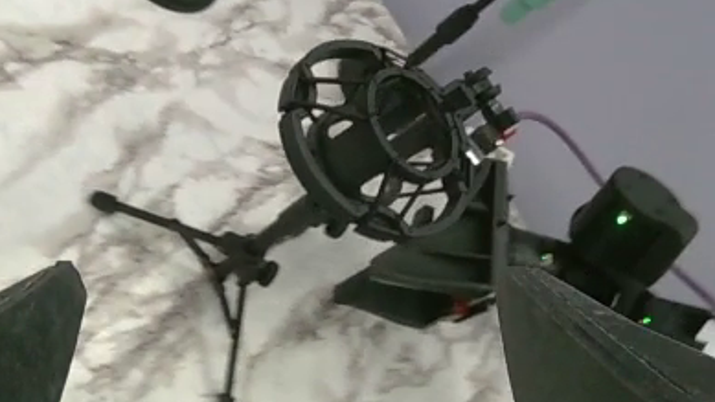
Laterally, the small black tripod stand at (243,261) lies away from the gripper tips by 54 millimetres to the left.
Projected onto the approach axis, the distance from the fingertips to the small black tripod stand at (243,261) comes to 226 millimetres.
